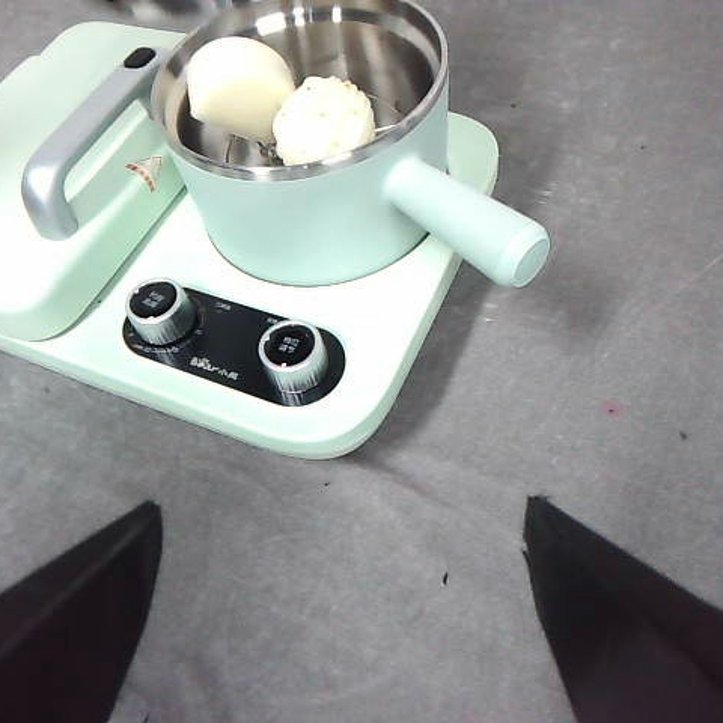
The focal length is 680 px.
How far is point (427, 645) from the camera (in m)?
0.32
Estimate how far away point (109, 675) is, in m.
0.10
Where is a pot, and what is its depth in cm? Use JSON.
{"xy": [298, 213], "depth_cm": 33.5}
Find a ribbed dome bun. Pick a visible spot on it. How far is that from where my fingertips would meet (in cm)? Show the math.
Where the fingertips would meet: at (347, 522), depth ≈ 12.3 cm
Ribbed dome bun: at (323, 118), depth ≈ 34.4 cm
Ahead = object depth - fingertip depth = 34.4 - 12.3 = 22.1 cm
Right of the fingertips ≈ -1.1 cm
Down from the fingertips ≈ -15.2 cm
Distance = sqrt(ahead^2 + right^2 + down^2) = sqrt(22.1^2 + (-1.1)^2 + (-15.2)^2) = 26.8 cm
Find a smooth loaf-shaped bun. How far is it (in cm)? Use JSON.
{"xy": [238, 80], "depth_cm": 36.2}
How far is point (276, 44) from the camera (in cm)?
40.6
